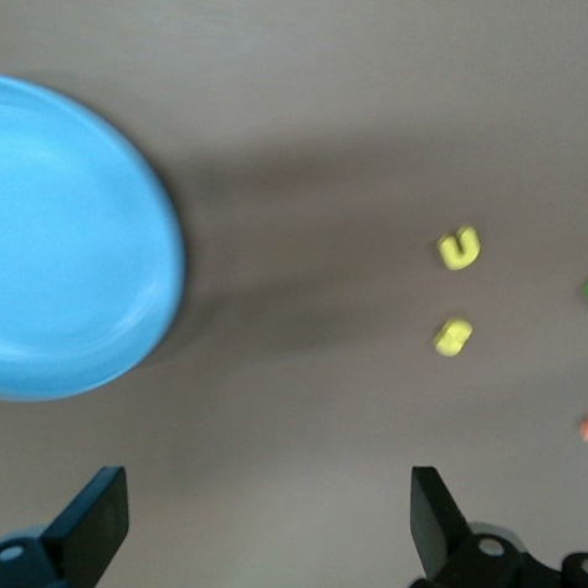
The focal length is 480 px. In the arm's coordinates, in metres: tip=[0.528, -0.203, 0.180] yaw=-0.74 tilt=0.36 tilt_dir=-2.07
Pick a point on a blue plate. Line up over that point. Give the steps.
Blue plate: at (41, 245)
Going straight down, the gripper lands at: (260, 273)
Gap right in the image ≈ -0.136 m
Gap up in the image ≈ 0.029 m
Image right, in the arm's axes = (cos(yaw), sin(yaw)) = (cos(-0.74), sin(-0.74)) = (0.738, -0.674)
Image up, in the arm's axes = (-sin(yaw), cos(yaw)) = (0.674, 0.738)
Move = gap right * image right + gap up * image up = -0.136 * (0.738, -0.674) + 0.029 * (0.674, 0.738) = (-0.081, 0.113) m
Goal = tip + move = (0.528, -0.203) + (-0.081, 0.113) = (0.447, -0.090) m
Length of the move = sqrt((-0.081)^2 + 0.113^2) = 0.139 m
Lined up to begin with (within 0.02 m)? 0.139 >= 0.02, so no
